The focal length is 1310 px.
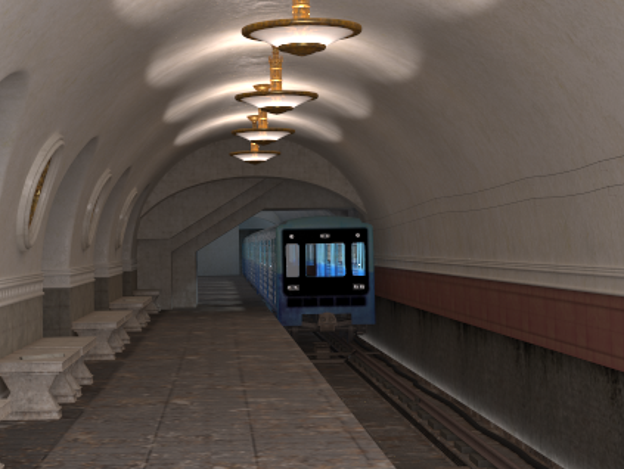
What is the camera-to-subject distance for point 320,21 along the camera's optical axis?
34.1 feet

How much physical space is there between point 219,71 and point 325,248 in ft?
37.6

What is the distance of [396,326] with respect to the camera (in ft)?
91.3

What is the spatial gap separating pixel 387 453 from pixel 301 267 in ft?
41.4

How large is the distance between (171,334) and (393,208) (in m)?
5.63

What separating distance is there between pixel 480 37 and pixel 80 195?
6756 millimetres

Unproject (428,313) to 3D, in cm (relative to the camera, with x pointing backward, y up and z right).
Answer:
(-2346, -139, 206)

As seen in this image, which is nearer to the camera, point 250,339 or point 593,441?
point 593,441

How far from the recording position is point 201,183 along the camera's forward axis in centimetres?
3023

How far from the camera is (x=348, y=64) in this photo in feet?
56.3

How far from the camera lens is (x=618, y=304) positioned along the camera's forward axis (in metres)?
12.0

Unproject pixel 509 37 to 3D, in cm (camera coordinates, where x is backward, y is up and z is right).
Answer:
(-1177, 177, 177)

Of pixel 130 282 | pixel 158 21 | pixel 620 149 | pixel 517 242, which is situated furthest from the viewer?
pixel 130 282

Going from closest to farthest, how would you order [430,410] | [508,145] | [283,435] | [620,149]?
[283,435]
[620,149]
[508,145]
[430,410]

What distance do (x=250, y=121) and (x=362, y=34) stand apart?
11.7m

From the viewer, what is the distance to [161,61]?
14901 millimetres

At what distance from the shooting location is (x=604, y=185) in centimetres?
1190

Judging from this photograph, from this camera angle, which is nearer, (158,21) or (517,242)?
(158,21)

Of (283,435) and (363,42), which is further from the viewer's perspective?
(363,42)

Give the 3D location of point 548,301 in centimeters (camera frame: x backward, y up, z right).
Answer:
(-1454, -73, 258)

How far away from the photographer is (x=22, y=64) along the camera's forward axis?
9.72 m

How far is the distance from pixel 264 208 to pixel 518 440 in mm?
17081

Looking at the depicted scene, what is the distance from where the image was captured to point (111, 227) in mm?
23256
